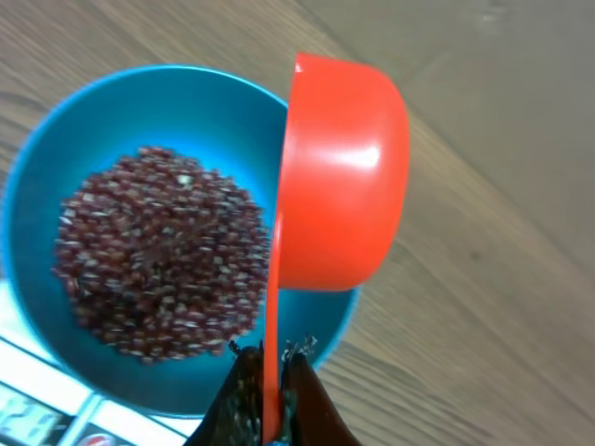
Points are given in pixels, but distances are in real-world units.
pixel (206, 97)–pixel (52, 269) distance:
4.6in
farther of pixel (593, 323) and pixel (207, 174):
pixel (593, 323)
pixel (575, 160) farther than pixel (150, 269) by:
8.0in
